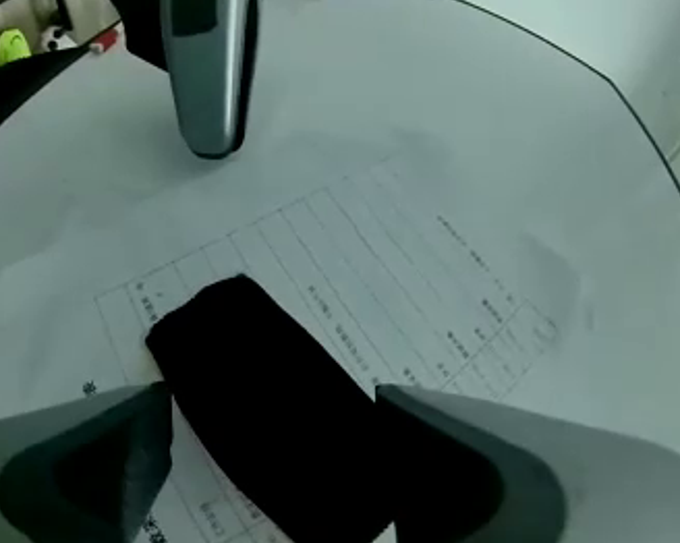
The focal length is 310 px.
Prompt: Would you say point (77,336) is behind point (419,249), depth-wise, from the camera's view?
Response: no

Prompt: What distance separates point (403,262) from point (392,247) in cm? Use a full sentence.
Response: The 3D distance between point (403,262) and point (392,247) comes to 1.0 cm.

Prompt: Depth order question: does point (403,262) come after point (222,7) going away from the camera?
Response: yes

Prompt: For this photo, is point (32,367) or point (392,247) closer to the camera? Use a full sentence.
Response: Of point (32,367) and point (392,247), the lower depth value goes to point (32,367).

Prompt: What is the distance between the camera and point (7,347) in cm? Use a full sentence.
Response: Point (7,347) lies at roughly 9.9 cm from the camera.

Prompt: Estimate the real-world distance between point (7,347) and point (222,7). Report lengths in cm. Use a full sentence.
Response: The distance separating point (7,347) and point (222,7) is roughly 18.9 cm.

